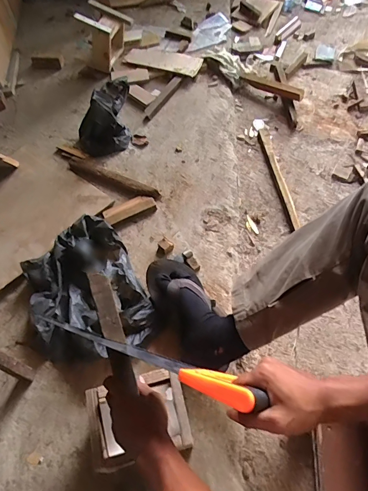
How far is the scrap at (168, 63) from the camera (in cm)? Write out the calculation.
Opposite edges: (128, 53), (200, 68)
Actual size ≈ 26.4 cm
Apparent size = √((200 − 128)² + (68 − 53)²) = 74 px
Focal length ≈ 350 px
Distance from the camera = focal length × actual size / apparent size = 350 × 26.4 / 74 = 124.9 cm
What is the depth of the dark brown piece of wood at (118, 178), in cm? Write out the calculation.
Opposite edges: (69, 161), (158, 199)
Actual size ≈ 27.1 cm
Apparent size = √((158 − 69)² + (199 − 161)²) = 97 px
Distance from the camera = focal length × actual size / apparent size = 350 × 27.1 / 97 = 97.8 cm
